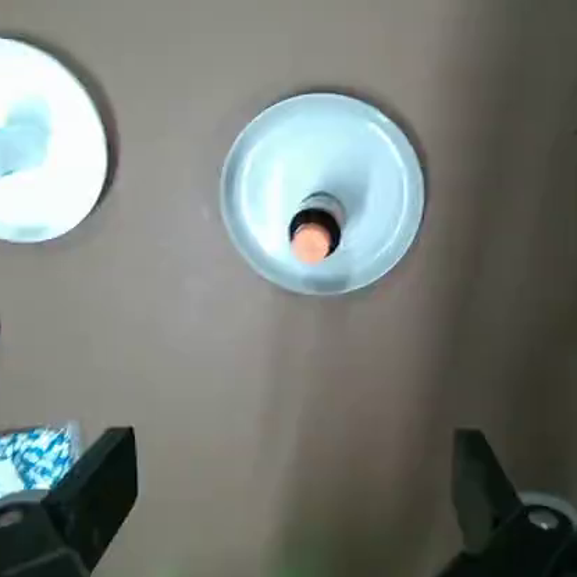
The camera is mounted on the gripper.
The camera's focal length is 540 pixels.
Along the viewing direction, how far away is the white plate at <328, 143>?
19.3in
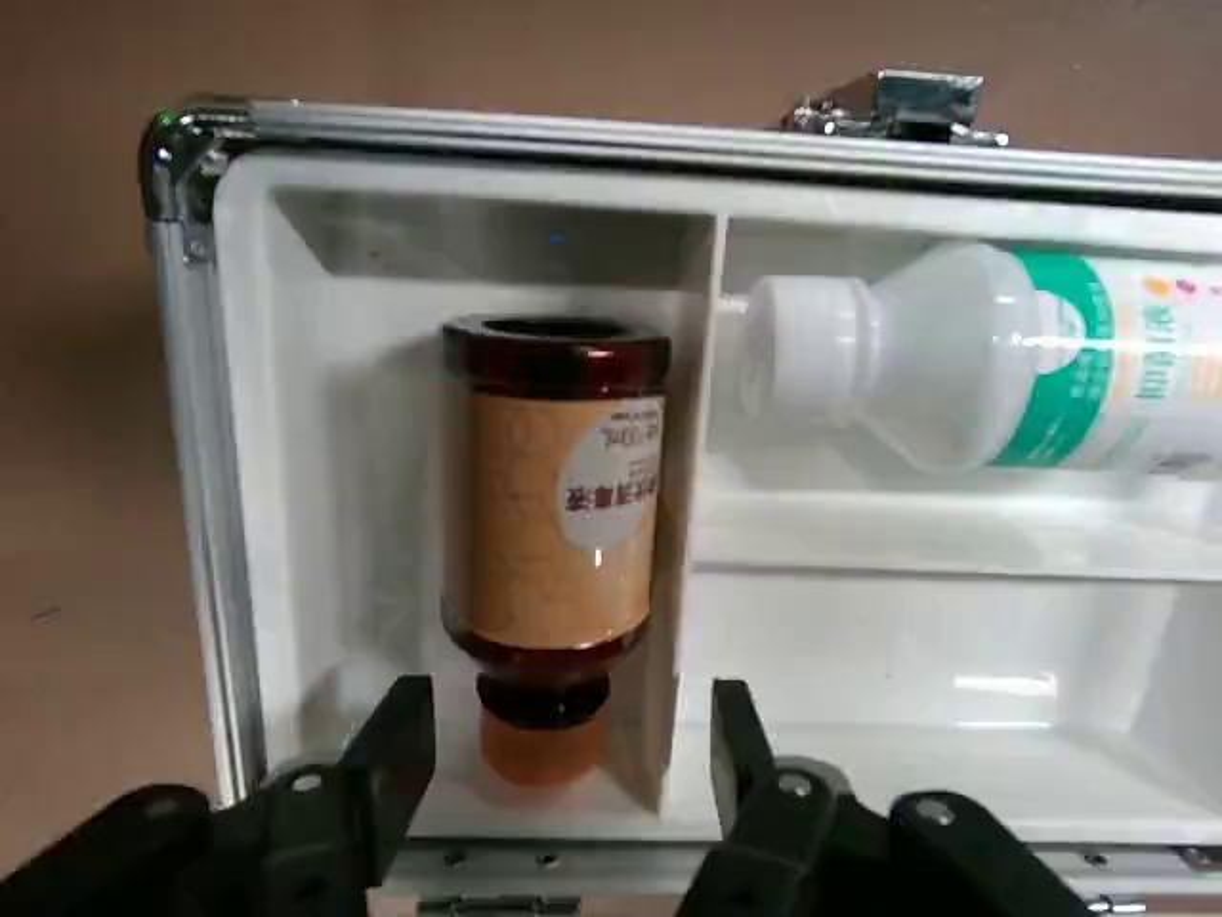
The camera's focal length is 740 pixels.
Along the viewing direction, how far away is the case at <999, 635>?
7.7in
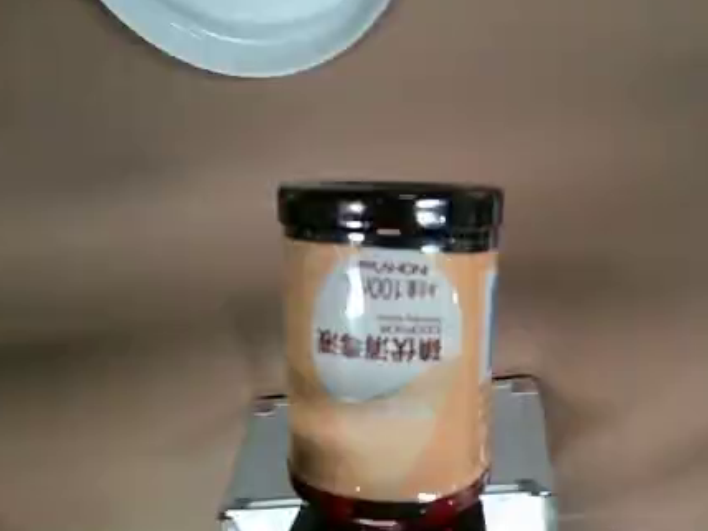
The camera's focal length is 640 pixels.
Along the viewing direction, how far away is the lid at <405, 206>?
4.1in
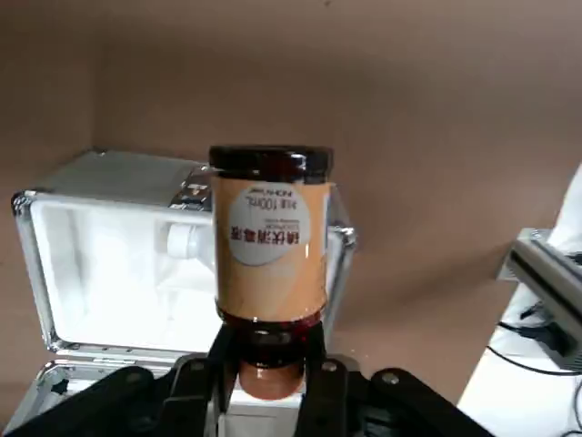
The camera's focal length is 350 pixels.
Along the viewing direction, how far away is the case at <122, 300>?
12.7in
